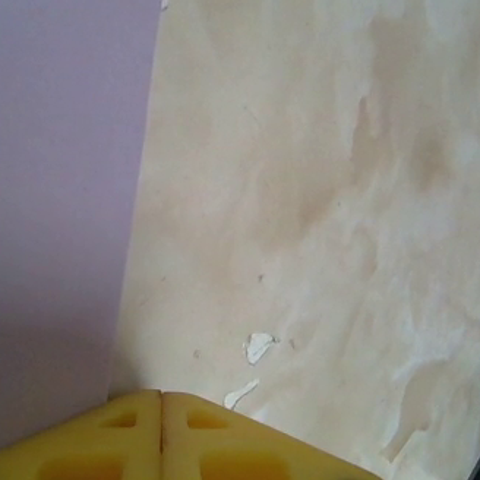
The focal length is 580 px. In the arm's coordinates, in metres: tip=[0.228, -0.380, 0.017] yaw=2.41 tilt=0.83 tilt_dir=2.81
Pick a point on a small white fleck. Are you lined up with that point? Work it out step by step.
Small white fleck: at (239, 394)
Spot straight below the gripper: (151, 418)
Gap right in the picture ≈ 0.026 m
Gap up in the picture ≈ -0.005 m (as if seen from straight overhead; perspective puts the point's pixel above the landing spot)
Picture right, in the arm's axes = (cos(yaw), sin(yaw)) = (cos(2.41), sin(2.41)) = (-0.744, 0.668)
Picture up, in the arm's axes = (-sin(yaw), cos(yaw)) = (-0.668, -0.744)
Move = gap right * picture right + gap up * picture up = 0.026 * (-0.744, 0.668) + (-0.005) * (-0.668, -0.744) = (-0.016, 0.021) m
New position = tip + move = (0.228, -0.380) + (-0.016, 0.021) = (0.212, -0.359) m
Distance to move = sqrt((-0.016)^2 + 0.021^2) = 0.026 m
Lined up (within 0.02 m)? 0.026 >= 0.02, so no
